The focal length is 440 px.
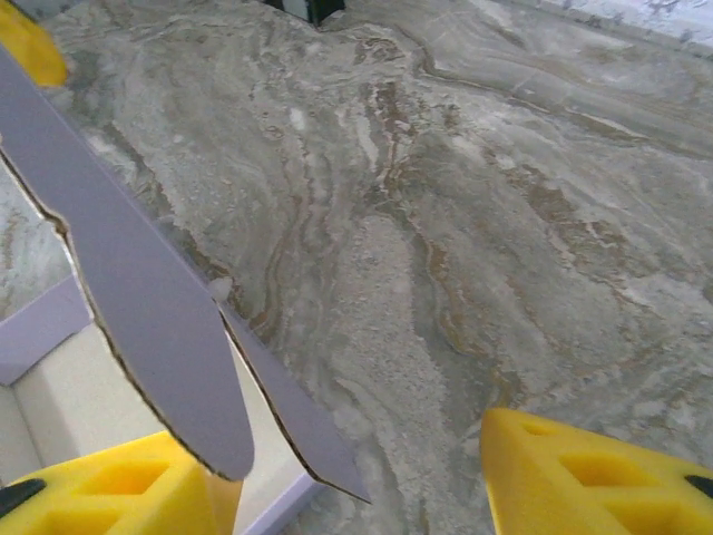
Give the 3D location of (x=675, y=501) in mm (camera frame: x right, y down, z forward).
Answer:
(42, 31, 58)

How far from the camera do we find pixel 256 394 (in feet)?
0.862

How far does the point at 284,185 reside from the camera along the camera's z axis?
0.354 meters

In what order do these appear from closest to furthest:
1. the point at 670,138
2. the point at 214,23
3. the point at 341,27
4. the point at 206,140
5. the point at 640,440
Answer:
the point at 640,440
the point at 670,138
the point at 206,140
the point at 341,27
the point at 214,23

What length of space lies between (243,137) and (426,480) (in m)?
0.316

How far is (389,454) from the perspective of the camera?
237mm

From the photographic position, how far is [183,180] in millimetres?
373

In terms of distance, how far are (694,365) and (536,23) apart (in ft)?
1.154

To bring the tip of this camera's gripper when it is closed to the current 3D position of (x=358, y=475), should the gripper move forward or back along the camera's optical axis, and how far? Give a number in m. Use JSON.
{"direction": "forward", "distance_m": 0.138}

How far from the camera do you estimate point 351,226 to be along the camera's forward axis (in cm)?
32.3

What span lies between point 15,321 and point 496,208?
32.6 cm

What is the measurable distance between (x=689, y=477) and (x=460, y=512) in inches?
7.13

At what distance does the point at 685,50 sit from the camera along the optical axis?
15.02 inches

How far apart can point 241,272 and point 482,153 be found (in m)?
0.209

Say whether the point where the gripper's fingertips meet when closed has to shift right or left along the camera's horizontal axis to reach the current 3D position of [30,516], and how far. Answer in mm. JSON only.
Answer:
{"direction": "left", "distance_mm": 44}

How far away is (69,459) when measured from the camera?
256 mm

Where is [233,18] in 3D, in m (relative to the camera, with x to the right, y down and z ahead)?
(-0.148, -0.296, 0.512)

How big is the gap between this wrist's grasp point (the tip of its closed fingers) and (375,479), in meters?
0.158

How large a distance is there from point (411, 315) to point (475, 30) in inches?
12.76

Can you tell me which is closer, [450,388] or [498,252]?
[450,388]

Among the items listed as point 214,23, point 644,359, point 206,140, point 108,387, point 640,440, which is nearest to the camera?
point 640,440

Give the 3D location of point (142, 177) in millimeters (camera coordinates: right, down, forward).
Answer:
(-191, -80, 382)

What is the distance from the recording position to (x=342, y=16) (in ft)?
1.583

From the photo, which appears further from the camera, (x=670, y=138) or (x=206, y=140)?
(x=206, y=140)

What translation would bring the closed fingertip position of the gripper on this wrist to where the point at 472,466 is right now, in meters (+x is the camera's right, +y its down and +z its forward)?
(0.060, 0.069, 0.135)

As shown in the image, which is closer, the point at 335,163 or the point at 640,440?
the point at 640,440

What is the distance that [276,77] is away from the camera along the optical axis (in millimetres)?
436
